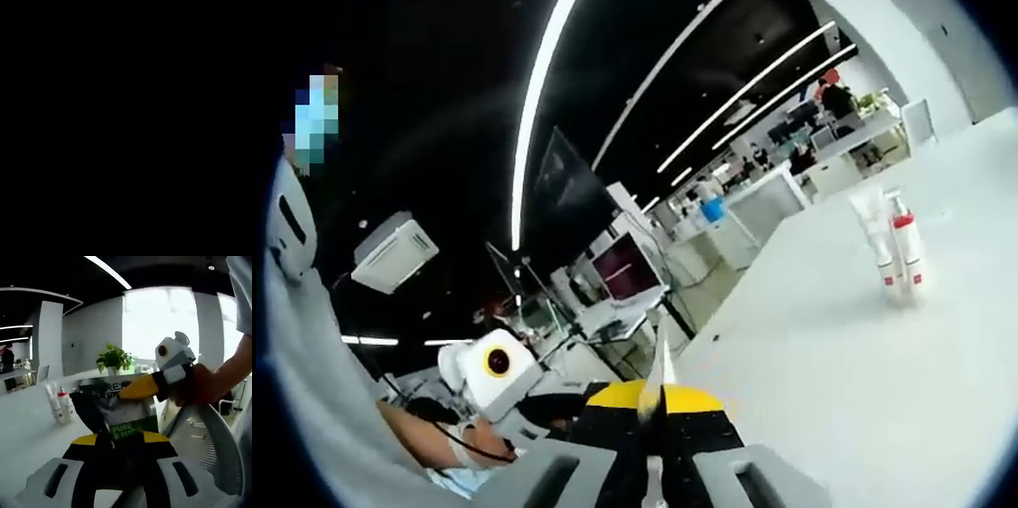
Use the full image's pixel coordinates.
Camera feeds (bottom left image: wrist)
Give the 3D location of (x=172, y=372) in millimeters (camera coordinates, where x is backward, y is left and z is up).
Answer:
(-145, -66, 13)

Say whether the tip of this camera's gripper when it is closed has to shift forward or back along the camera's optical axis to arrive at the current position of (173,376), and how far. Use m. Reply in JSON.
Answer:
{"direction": "forward", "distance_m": 0.020}

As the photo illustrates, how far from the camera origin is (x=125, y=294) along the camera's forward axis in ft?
7.387

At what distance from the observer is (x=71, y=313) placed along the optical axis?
3.006 m

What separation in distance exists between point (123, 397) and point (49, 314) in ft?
10.588

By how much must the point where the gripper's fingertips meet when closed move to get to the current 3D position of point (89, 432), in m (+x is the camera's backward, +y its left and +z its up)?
(-0.252, 0.128, -0.141)

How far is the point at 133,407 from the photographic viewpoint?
0.122m

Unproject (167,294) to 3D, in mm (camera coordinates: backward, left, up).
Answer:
(-1854, -1003, 2034)

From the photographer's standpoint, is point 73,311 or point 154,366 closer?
point 154,366

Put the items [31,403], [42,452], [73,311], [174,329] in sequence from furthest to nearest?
[73,311]
[174,329]
[31,403]
[42,452]

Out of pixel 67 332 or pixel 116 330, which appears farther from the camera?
pixel 67 332

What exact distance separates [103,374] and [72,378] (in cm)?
39.4

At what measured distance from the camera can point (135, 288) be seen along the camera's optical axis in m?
2.075

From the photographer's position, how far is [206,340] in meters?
1.798

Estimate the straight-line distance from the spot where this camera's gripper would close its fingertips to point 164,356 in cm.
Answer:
15.7

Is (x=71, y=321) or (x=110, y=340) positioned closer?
(x=110, y=340)

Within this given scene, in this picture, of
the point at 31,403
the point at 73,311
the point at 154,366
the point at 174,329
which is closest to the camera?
the point at 31,403

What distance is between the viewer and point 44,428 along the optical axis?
346 millimetres

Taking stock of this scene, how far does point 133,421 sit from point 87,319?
350.7 centimetres

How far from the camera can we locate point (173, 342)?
0.627 feet

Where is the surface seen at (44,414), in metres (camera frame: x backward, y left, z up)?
(-0.440, 0.411, -0.169)

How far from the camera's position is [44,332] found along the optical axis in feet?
6.640

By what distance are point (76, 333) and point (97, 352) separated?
3.679 ft

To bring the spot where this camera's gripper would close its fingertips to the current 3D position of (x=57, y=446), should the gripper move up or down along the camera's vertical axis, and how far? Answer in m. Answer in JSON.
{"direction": "down", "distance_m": 0.170}

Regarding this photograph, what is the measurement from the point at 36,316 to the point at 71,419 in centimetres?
321.8

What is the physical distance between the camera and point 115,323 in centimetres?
253.7

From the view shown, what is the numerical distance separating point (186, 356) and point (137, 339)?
247.5cm
